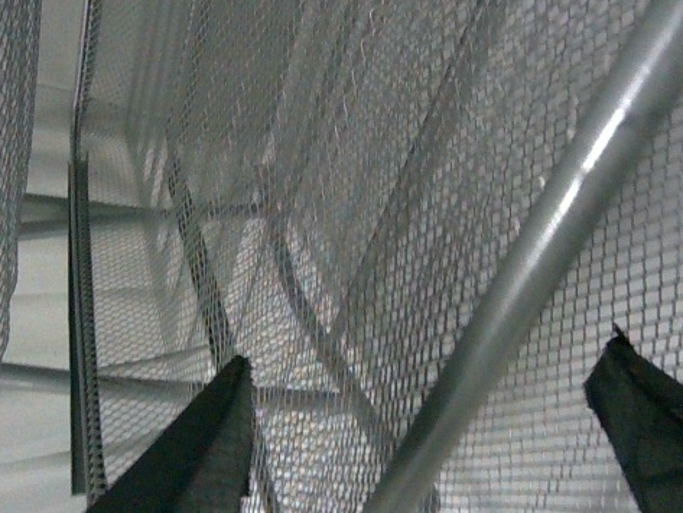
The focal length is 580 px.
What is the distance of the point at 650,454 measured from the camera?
8.4 centimetres

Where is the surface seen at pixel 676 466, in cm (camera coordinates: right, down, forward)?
(4.6, 2.9, 7.8)

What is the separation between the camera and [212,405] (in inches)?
3.37

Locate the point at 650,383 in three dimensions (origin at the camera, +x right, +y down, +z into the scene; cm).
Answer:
(4.6, 1.9, 8.4)

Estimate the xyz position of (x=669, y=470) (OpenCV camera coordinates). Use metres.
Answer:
(0.046, 0.030, 0.080)

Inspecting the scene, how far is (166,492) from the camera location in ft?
0.229

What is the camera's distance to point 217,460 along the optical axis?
0.081m

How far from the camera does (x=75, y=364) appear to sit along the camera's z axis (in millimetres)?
245

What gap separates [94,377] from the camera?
0.234 metres

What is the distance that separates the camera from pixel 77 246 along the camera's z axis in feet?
0.988

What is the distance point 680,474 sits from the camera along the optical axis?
7.8cm

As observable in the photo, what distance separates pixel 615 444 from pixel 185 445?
0.068 m

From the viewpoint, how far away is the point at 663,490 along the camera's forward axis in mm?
82
